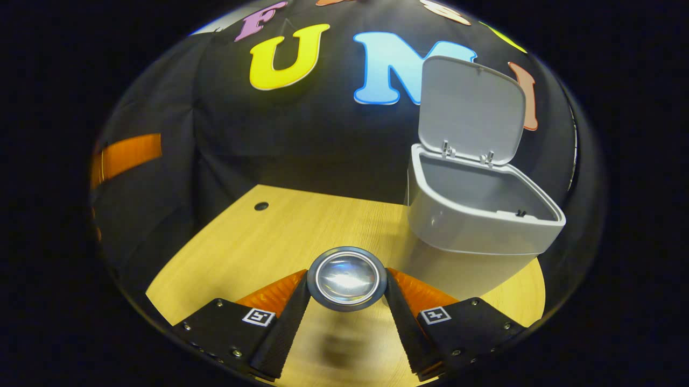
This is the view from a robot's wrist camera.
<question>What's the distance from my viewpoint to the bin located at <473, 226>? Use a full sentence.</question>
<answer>The camera is separated from the bin located at <473, 226> by 10.5 cm.</answer>
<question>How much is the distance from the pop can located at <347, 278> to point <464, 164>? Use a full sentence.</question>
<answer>A string stretched from the pop can located at <347, 278> to point <464, 164> would measure 26.3 cm.</answer>
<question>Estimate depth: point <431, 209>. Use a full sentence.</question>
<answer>The picture puts point <431, 209> at a depth of 12.0 cm.</answer>
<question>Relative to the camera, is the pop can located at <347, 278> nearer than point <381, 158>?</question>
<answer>yep</answer>
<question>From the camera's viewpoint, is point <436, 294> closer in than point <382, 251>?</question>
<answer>yep</answer>
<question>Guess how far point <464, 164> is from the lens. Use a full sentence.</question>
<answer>The distance from the camera to point <464, 164> comes out to 23.1 cm.</answer>
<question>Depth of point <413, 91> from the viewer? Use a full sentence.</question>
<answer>Point <413, 91> is at a depth of 32.2 cm.</answer>
